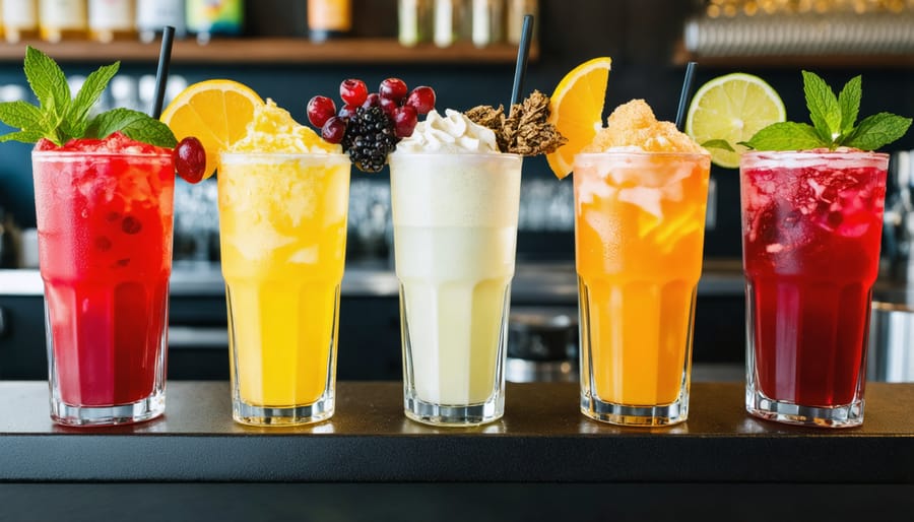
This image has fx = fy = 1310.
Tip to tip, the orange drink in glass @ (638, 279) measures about 15.8 centimeters.
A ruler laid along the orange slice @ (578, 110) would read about 7.2 centimeters.
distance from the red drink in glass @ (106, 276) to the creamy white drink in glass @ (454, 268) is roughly 18.7 centimeters
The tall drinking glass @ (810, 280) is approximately 7.0 centimeters in width.
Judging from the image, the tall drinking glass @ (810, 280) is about 14.7 centimeters long.
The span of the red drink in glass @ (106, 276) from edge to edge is 6.8 centimeters.
